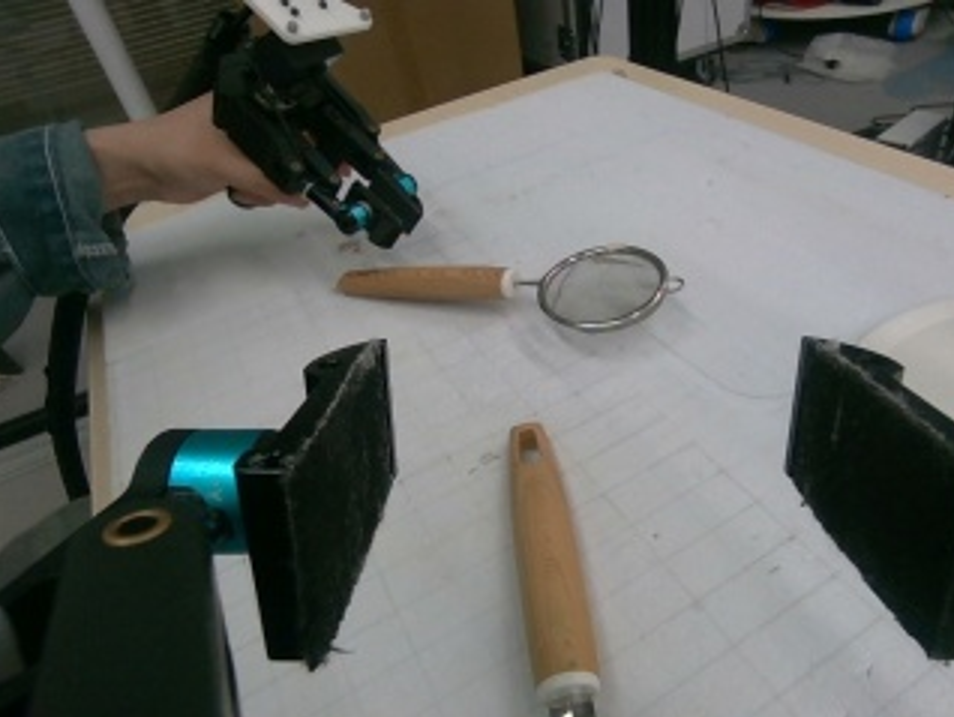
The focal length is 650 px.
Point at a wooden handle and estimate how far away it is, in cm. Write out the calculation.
Pixel: (550, 565)
Edges: (518, 555), (574, 547)
Apparent size = √((574 - 518)² + (555 - 547)²) = 57 px
Physical size ≈ 2.1 cm
Distance = focal length × physical size / apparent size = 650 × 2.1 / 57 = 23.9 cm
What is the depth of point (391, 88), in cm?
188.5
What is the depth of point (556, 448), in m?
0.296
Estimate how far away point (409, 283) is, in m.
0.390
